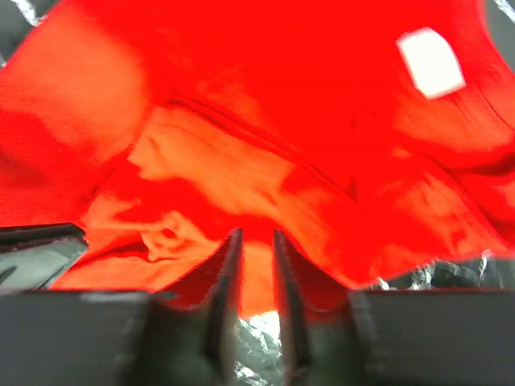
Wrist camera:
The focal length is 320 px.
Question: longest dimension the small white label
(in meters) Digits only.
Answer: 0.03

